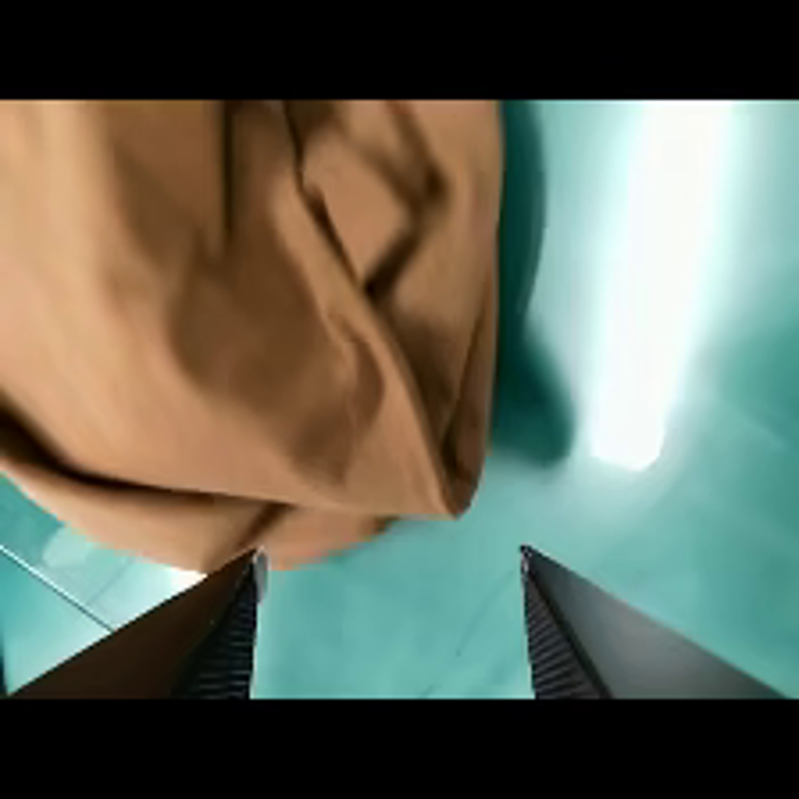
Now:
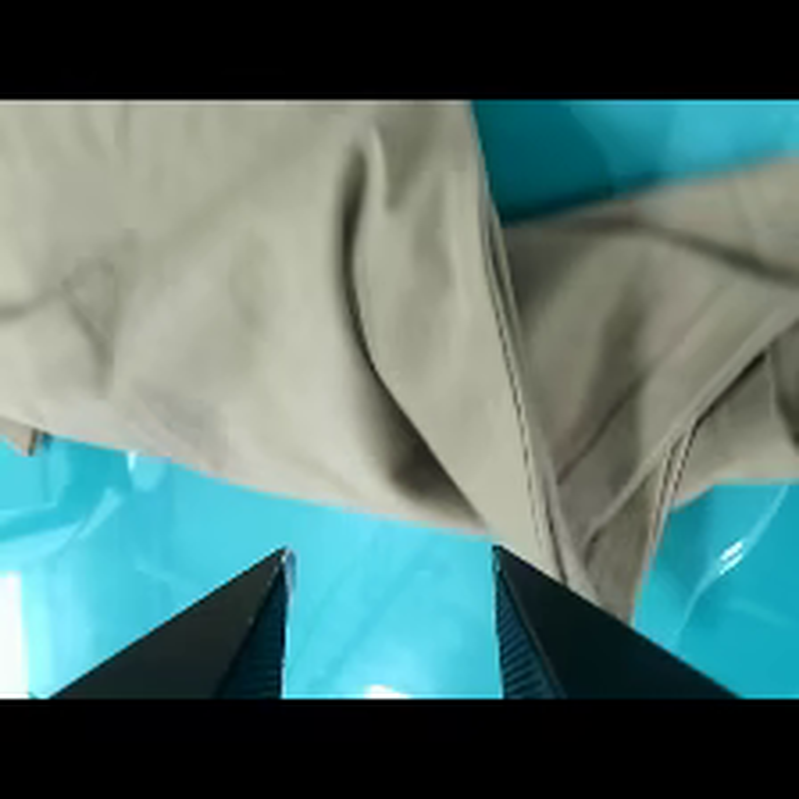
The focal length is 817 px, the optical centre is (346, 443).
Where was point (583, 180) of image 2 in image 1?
out of view
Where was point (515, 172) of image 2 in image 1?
out of view
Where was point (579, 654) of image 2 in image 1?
on the gripper
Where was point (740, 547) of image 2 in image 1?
out of view
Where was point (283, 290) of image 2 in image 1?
out of view
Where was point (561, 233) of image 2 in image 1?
out of view
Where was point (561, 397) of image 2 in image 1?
out of view
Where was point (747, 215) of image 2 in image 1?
out of view
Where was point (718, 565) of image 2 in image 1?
out of view
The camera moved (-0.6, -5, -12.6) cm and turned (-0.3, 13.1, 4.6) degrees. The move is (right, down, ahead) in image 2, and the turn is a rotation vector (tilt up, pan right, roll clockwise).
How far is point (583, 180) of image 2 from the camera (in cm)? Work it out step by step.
Match in image 1: out of view, so can't triangulate
Depth ≈ 27.7 cm
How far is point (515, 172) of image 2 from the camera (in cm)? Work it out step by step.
Match in image 1: out of view, so can't triangulate
Depth ≈ 28.7 cm
